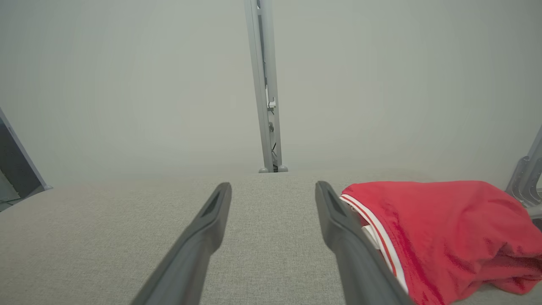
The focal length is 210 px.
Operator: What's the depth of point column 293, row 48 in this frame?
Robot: Its depth is about 65.4 centimeters.
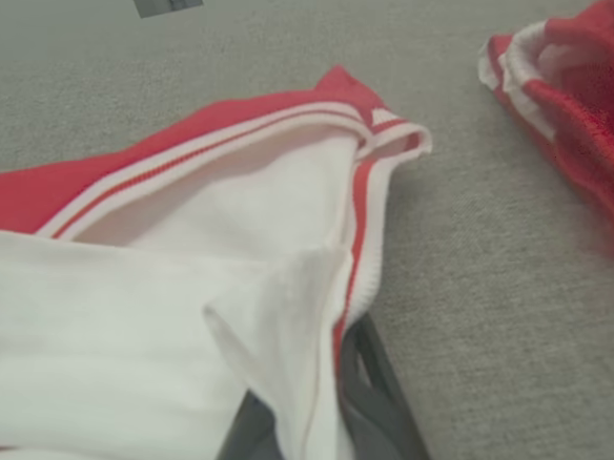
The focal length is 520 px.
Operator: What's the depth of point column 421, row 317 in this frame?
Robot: Its depth is about 11.3 centimeters.
